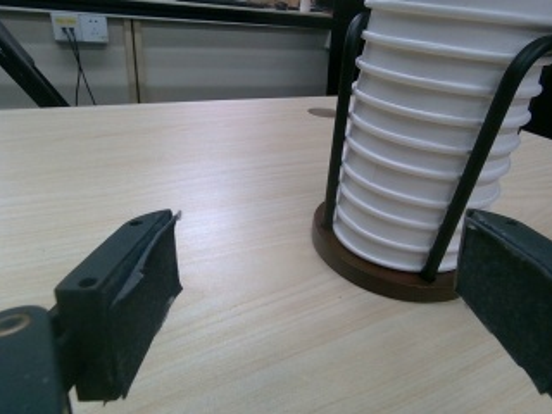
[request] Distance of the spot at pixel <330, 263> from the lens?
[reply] ~21.1cm.
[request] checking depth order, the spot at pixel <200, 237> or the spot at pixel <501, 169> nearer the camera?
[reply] The spot at pixel <501, 169>.
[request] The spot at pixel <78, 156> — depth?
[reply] ~32.0cm.
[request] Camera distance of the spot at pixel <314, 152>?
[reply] ~37.3cm.
